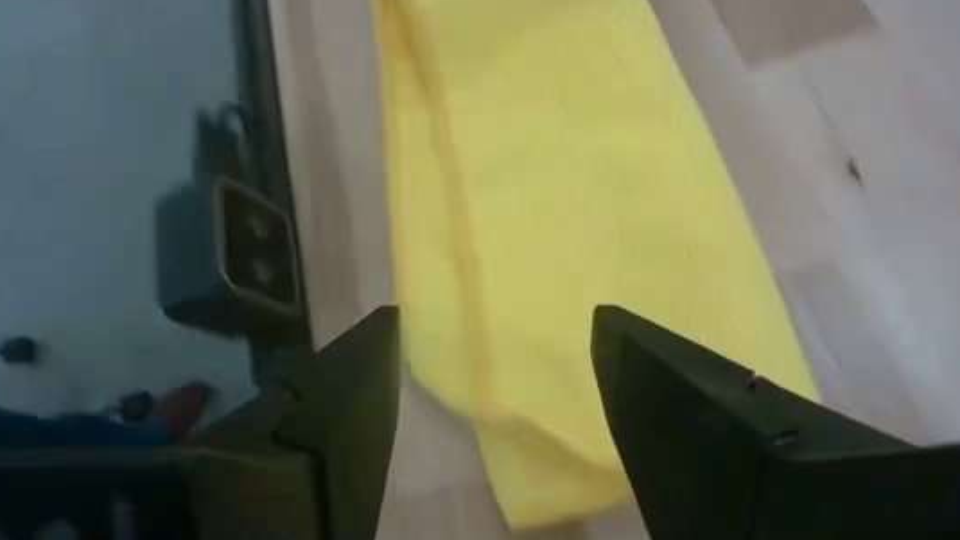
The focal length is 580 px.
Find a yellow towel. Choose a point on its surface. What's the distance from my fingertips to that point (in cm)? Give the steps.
Where the fingertips would meet: at (495, 324), depth ≈ 10.9 cm
Yellow towel: at (566, 205), depth ≈ 19.7 cm
Forward = object depth − fingertip depth = 19.7 − 10.9 = 8.8 cm
Right of the fingertips ≈ 3.2 cm
Down from the fingertips ≈ -2.5 cm
Total distance = √(forward² + right² + down²) = √(8.8² + 3.2² + (-2.5)²) = 9.7 cm
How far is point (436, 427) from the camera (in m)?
0.20
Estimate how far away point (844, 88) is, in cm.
20.2
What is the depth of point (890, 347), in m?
0.17
